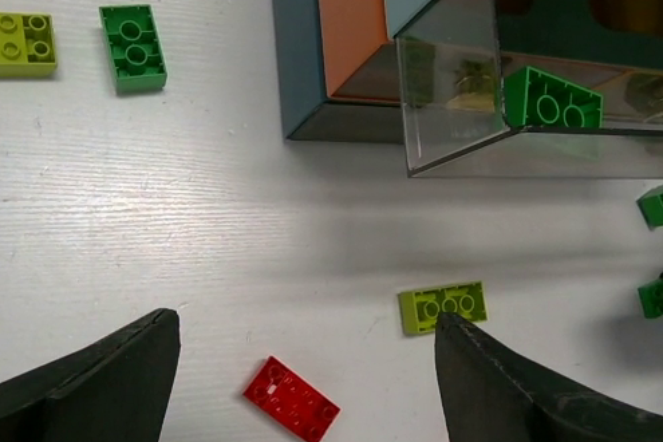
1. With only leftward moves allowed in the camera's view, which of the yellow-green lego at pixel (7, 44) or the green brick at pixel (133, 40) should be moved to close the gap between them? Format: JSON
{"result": "the green brick"}
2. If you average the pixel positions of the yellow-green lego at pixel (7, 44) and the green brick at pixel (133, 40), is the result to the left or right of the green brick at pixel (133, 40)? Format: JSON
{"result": "left"}
